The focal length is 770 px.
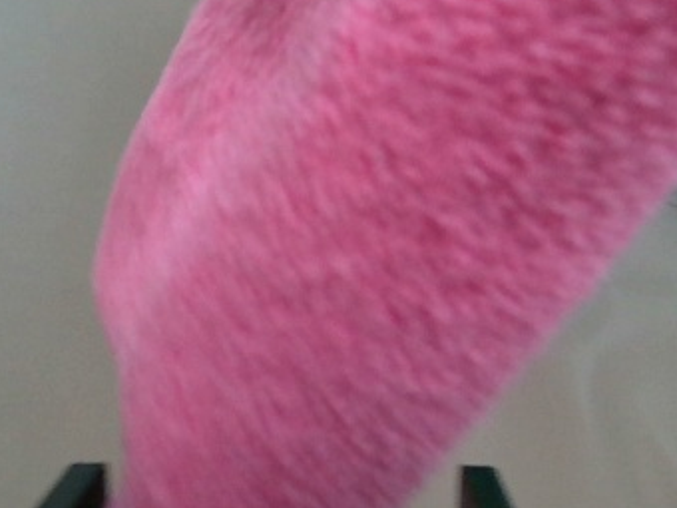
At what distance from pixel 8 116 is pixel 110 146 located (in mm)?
69

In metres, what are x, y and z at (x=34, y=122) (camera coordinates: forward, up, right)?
(0.520, 0.090, -0.208)

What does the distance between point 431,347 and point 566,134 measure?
1.39 inches

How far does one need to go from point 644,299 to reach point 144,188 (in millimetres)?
672

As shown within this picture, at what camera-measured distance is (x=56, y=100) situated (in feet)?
1.777

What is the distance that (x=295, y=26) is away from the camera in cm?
12.3

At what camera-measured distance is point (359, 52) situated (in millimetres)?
108

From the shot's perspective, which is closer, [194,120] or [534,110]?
[534,110]

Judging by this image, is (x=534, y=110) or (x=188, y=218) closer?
(x=534, y=110)

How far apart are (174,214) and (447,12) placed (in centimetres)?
6.3

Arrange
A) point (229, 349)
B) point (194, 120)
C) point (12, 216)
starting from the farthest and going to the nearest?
point (12, 216)
point (194, 120)
point (229, 349)

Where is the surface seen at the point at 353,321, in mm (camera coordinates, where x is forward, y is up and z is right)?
(115, -10, 2)

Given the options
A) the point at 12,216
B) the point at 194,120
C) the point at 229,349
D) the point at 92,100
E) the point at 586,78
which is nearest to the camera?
the point at 586,78

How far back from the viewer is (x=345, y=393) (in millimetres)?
117

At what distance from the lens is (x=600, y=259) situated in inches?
4.15

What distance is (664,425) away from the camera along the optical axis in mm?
631

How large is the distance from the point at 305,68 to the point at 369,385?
48 mm

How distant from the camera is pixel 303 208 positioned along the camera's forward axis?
4.56 inches

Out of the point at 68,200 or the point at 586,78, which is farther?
the point at 68,200

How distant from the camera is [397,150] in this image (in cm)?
10.8

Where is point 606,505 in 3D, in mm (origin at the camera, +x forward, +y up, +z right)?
(547, -173, 186)

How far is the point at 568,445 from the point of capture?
56.8 cm

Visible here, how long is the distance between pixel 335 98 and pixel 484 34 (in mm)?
24
